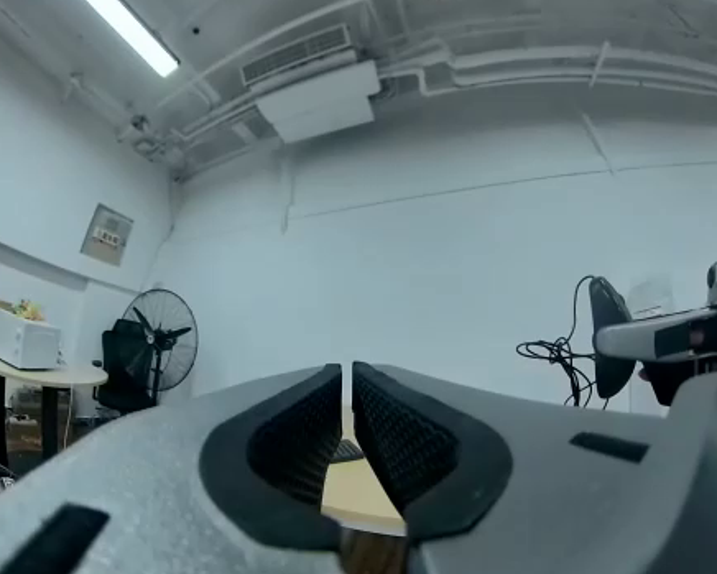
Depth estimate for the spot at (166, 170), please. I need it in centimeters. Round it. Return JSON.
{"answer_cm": 229}
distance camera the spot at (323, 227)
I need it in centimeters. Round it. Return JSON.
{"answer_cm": 183}
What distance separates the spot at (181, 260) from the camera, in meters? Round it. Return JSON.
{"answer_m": 2.23}
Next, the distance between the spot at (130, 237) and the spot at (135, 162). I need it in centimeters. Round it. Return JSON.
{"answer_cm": 87}
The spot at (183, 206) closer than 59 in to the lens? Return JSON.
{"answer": false}
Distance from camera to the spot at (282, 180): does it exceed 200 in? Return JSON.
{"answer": false}
